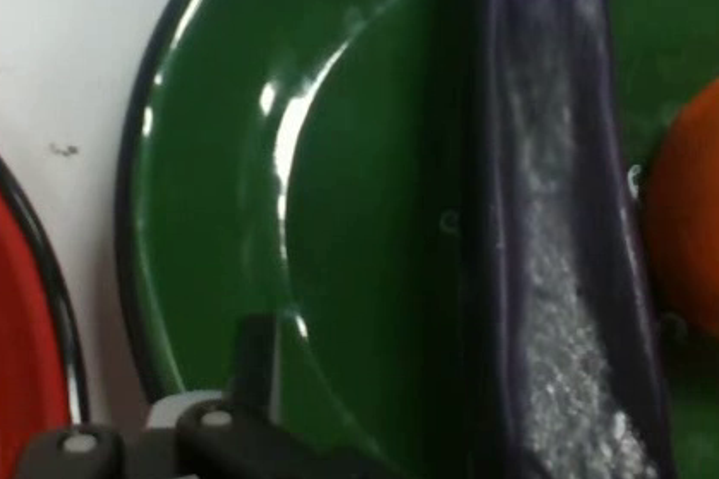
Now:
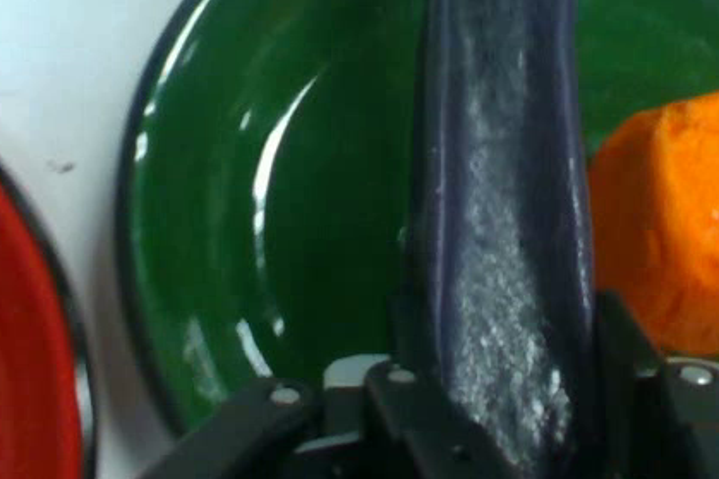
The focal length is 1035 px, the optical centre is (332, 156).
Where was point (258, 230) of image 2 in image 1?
[281, 215]
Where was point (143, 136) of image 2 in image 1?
[149, 113]
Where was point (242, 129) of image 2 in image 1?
[264, 98]
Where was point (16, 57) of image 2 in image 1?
[14, 28]
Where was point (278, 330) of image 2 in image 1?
[303, 331]
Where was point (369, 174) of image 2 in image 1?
[408, 153]
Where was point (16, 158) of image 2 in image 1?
[14, 140]
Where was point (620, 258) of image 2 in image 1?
[702, 248]
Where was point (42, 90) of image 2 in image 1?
[42, 64]
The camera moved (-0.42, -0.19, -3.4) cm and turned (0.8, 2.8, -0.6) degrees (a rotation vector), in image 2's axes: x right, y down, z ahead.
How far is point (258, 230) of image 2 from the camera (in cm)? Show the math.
Match in image 1: (281, 215)
Lens distortion: small
With the camera's turn undone = (281, 215) rotated by (-0.8, -2.8, 0.6) degrees = (229, 229)
Disparity in x = 229 − 258 = -29 px
Pixels from centre = 229 − 332 = -103 px
Depth = (focal length × move right − pixels from centre × move ahead) ÷ disparity = (1035 × (-0.42) − (-103) × (-3.4)) ÷ (-29) = (-434.7 − 350.2) ÷ (-29) = -784.9 ÷ (-29) = 27.1 cm
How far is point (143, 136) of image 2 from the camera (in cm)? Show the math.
Match in image 1: (149, 113)
Lens distortion: small
With the camera's turn undone = (149, 113) rotated by (-0.8, -2.8, 0.6) degrees = (97, 125)
Disparity in x = 97 − 143 = -46 px
Pixels from centre = 97 − 332 = -235 px
Depth = (focal length × move right − pixels from centre × move ahead) ÷ disparity = (1035 × (-0.42) − (-235) × (-3.4)) ÷ (-46) = (-434.7 − 799) ÷ (-46) = -1233.7 ÷ (-46) = 26.8 cm
